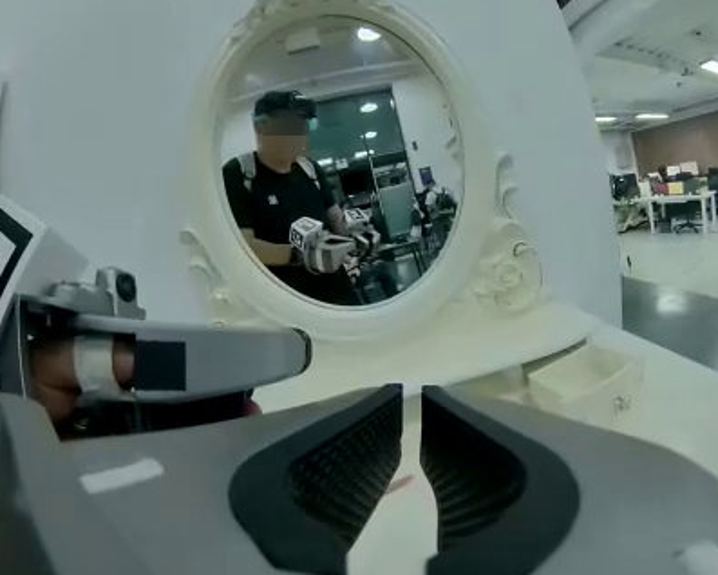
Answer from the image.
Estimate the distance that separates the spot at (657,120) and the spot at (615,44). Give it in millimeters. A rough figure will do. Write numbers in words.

two thousand four hundred thirty-one millimetres

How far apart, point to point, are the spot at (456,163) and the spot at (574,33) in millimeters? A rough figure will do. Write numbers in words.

two thousand nine hundred thirteen millimetres

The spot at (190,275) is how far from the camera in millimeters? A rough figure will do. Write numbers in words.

four hundred eighty-five millimetres

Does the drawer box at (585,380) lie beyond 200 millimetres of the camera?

yes

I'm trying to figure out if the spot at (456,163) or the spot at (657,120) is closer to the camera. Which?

the spot at (456,163)

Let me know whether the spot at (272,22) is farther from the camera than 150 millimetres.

yes

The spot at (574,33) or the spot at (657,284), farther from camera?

the spot at (657,284)

